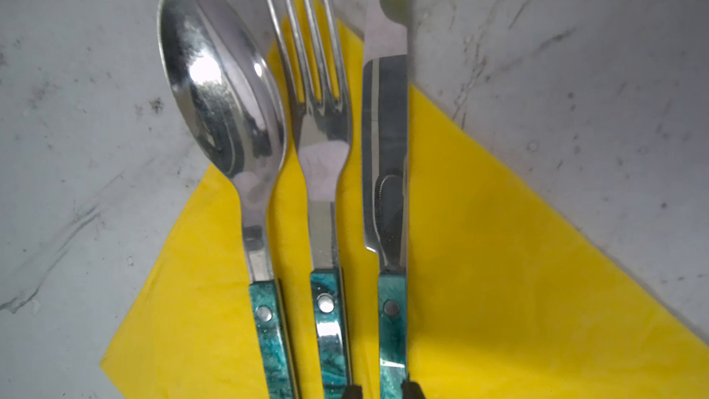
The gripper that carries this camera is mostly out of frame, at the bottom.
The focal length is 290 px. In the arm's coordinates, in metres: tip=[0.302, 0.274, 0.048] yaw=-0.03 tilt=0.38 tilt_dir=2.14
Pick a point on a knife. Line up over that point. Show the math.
Knife: pixel (385, 83)
Where the gripper would land: (387, 361)
Offset right in the image ≈ -0.001 m
Offset up in the image ≈ 0.100 m
Image right, in the arm's axes = (cos(yaw), sin(yaw)) = (cos(-0.03), sin(-0.03)) = (1.000, -0.030)
Image up, in the arm's axes = (-sin(yaw), cos(yaw)) = (0.030, 1.000)
Move = offset right × image right + offset up × image up = -0.001 × (1.000, -0.030) + 0.100 × (0.030, 1.000) = (0.002, 0.100) m
New position = tip + move = (0.302, 0.274) + (0.002, 0.100) = (0.304, 0.374) m
Length of the move = √(0.002² + 0.100²) = 0.100 m
Already lined up (within 0.02 m)? 0.100 ≥ 0.02, so no
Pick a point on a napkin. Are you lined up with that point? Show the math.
Napkin: pixel (554, 365)
Where the gripper would land: (387, 361)
Offset right in the image ≈ 0.064 m
Offset up in the image ≈ 0.001 m
Image right, in the arm's axes = (cos(yaw), sin(yaw)) = (cos(-0.03), sin(-0.03)) = (1.000, -0.030)
Image up, in the arm's axes = (-sin(yaw), cos(yaw)) = (0.030, 1.000)
Move = offset right × image right + offset up × image up = 0.064 × (1.000, -0.030) + 0.001 × (0.030, 1.000) = (0.064, -0.001) m
New position = tip + move = (0.302, 0.274) + (0.064, -0.001) = (0.366, 0.273) m
Length of the move = √(0.064² + (-0.001)²) = 0.064 m
Lined up (within 0.02 m)? 0.064 ≥ 0.02, so no
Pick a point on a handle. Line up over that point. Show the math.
Handle: pixel (267, 304)
Where the gripper would land: (387, 361)
Offset right in the image ≈ -0.050 m
Offset up in the image ≈ 0.021 m
Image right, in the arm's axes = (cos(yaw), sin(yaw)) = (cos(-0.03), sin(-0.03)) = (1.000, -0.030)
Image up, in the arm's axes = (-sin(yaw), cos(yaw)) = (0.030, 1.000)
Move = offset right × image right + offset up × image up = -0.050 × (1.000, -0.030) + 0.021 × (0.030, 1.000) = (-0.049, 0.023) m
New position = tip + move = (0.302, 0.274) + (-0.049, 0.023) = (0.253, 0.297) m
Length of the move = √((-0.049)² + 0.023²) = 0.054 m
Already lined up (within 0.02 m)? 0.054 ≥ 0.02, so no
